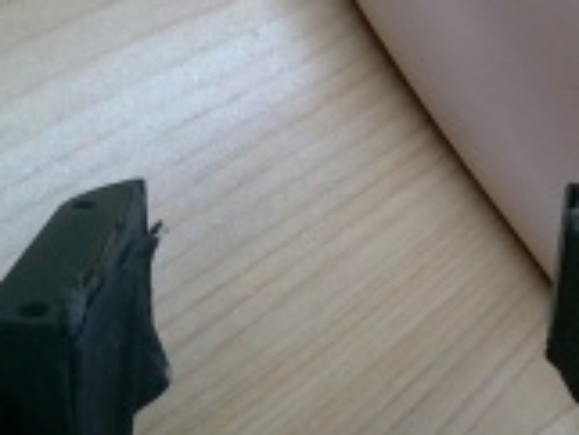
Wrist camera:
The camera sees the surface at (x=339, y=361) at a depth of 155 mm.
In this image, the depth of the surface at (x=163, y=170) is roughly 153 mm.
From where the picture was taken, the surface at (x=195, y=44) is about 164 mm away.
